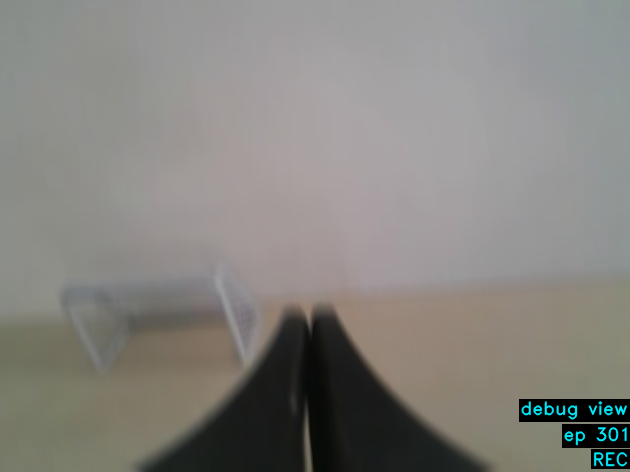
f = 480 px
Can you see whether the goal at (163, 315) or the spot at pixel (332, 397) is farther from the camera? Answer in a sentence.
It would be the goal at (163, 315).
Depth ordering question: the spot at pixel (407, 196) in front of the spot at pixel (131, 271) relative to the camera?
yes
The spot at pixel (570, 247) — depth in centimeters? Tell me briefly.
Roughly 60.9 cm.
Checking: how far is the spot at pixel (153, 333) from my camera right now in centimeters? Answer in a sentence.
It's 69.1 cm away.
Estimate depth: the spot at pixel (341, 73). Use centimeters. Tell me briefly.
Depth: 51.7 cm.
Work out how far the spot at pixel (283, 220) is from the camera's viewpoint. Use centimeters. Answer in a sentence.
It's 62.5 cm away.
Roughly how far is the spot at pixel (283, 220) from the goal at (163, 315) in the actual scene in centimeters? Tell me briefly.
approx 23.2 cm
